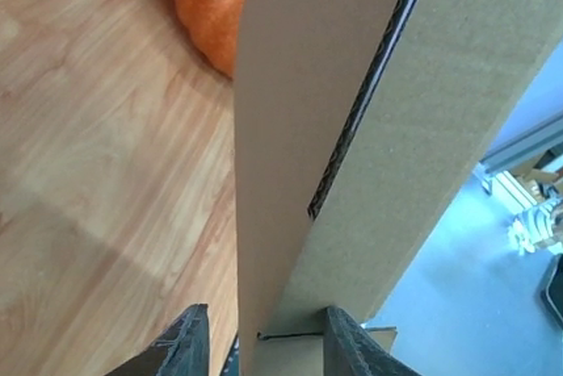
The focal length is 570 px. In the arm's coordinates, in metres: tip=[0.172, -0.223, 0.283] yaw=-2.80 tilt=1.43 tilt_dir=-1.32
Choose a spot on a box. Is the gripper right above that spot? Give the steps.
Box: at (404, 21)
Where the gripper would land: (264, 316)
Offset right in the picture ~ -0.018 m (as if seen from straight overhead; perspective puts the point's pixel right of the landing spot)
Offset up in the picture ~ 0.030 m
Picture right, in the arm's axes = (cos(yaw), sin(yaw)) = (cos(-2.80), sin(-2.80)) = (-0.942, -0.335)
Picture up, in the arm's axes = (-sin(yaw), cos(yaw)) = (0.335, -0.942)
Move = offset right * picture right + offset up * picture up = -0.018 * (-0.942, -0.335) + 0.030 * (0.335, -0.942) = (0.027, -0.022) m
Target = tip + move = (0.172, -0.223) + (0.027, -0.022) = (0.199, -0.245) m
Distance to move = sqrt(0.027**2 + (-0.022)**2) = 0.035 m
Lined up (within 0.02 m)? 0.035 >= 0.02, so no
